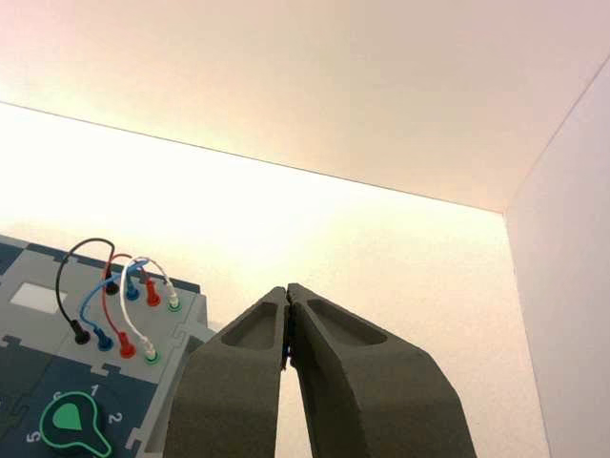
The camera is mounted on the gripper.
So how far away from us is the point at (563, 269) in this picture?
The point at (563, 269) sits about 20.3 in away.
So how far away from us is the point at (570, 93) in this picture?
The point at (570, 93) sits about 22.1 in away.
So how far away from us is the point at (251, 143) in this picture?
The point at (251, 143) sits about 27.4 in away.
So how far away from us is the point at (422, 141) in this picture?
The point at (422, 141) sits about 25.2 in away.
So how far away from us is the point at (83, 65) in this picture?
The point at (83, 65) sits about 25.3 in away.
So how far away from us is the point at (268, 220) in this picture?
The point at (268, 220) sits about 24.3 in away.
